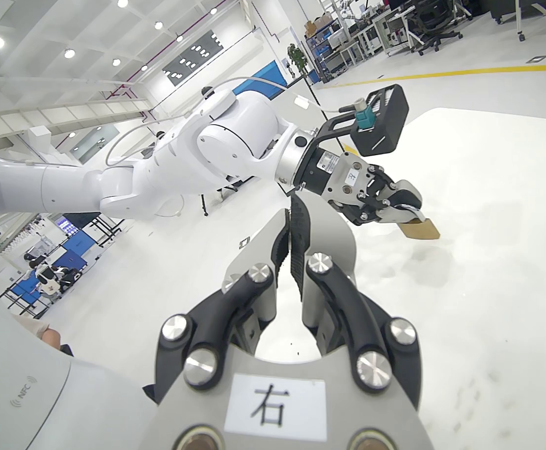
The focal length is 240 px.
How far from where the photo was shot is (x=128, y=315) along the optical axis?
2.726 metres

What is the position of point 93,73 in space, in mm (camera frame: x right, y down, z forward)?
(-4103, -3445, 4875)

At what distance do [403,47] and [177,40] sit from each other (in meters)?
5.323

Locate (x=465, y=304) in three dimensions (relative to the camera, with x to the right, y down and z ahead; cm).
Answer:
(20.1, 8.3, 23.2)

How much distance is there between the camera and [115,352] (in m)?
2.307

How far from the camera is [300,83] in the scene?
77.59 inches

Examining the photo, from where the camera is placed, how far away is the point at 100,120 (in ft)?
17.644

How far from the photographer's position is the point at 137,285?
3.218 meters

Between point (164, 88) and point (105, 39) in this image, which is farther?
point (164, 88)

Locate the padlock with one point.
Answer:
[421,230]

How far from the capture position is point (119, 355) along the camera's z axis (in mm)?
2229

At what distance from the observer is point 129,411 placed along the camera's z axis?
35.0 cm

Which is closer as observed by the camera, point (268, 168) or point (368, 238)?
point (268, 168)

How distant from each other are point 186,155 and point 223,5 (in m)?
7.504

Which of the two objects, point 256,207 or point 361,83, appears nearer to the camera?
point 256,207

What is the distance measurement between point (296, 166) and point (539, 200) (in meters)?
0.291

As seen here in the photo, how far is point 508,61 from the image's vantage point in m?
1.818

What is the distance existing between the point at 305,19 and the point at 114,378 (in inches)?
270.67
